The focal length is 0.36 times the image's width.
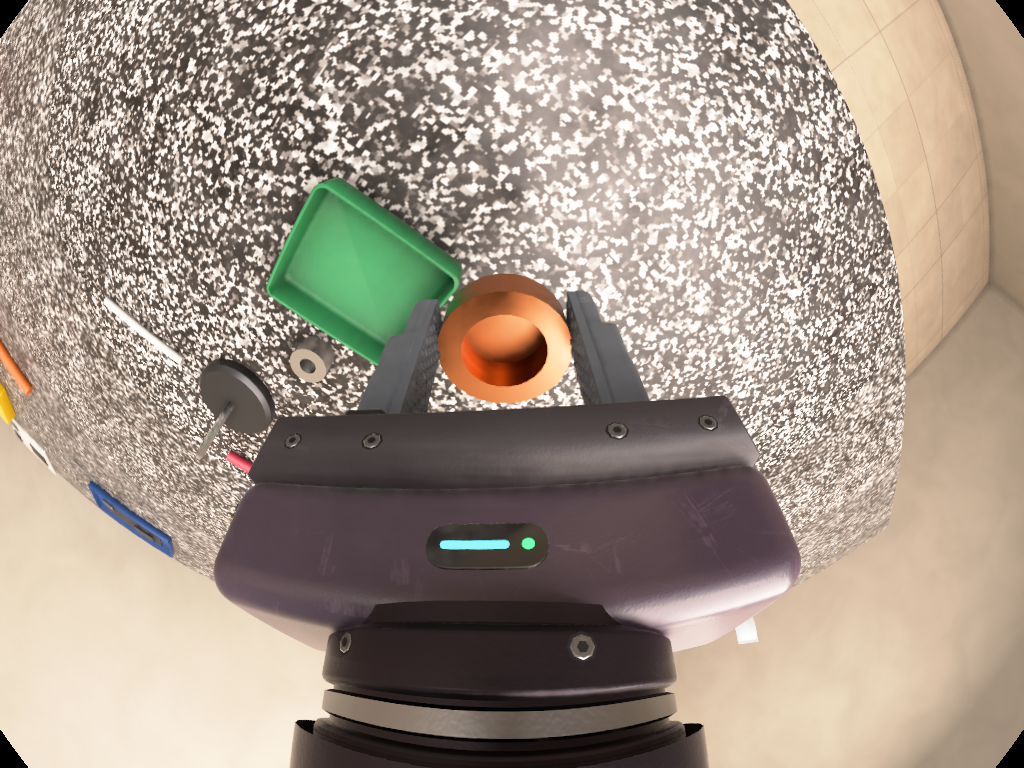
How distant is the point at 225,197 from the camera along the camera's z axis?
0.206 meters

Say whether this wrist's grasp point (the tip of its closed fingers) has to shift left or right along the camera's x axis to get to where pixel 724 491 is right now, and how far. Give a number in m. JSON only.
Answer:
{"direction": "right", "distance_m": 0.042}

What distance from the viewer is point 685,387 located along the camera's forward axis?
339 mm

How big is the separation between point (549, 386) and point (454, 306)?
5.5 centimetres

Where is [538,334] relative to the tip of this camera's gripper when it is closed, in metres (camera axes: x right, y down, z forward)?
(0.016, 0.008, 0.007)

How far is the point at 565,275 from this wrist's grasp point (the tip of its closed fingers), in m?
0.126

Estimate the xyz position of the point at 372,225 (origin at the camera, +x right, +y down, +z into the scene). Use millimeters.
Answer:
(-99, -112, 235)

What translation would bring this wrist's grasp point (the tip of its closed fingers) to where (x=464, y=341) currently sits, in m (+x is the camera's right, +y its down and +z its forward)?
(-0.017, 0.012, 0.002)

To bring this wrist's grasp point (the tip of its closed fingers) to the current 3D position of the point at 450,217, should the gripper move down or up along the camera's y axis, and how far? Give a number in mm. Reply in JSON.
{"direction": "up", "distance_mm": 84}

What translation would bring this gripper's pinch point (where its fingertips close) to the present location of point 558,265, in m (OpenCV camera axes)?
(0.038, -0.056, 0.102)

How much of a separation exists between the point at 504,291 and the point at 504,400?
0.054 meters

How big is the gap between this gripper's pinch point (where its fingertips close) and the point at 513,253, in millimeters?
114

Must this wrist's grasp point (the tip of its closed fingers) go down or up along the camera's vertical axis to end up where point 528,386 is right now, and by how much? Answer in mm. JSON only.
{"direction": "down", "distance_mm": 32}

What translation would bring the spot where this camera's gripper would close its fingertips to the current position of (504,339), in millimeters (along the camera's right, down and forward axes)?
(0, 10, 9)

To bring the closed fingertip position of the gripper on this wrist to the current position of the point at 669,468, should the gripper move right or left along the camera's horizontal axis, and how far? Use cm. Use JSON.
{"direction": "right", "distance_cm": 3.3}

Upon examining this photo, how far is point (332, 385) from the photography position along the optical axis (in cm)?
32.8

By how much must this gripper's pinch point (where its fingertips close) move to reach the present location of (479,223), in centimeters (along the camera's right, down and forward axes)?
(-1.9, -8.1, 8.0)

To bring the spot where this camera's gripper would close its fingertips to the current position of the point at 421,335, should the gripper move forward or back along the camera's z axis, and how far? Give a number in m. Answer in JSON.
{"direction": "back", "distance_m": 0.029}

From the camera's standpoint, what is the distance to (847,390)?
0.351 metres

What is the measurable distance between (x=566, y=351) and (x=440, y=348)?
0.052 m
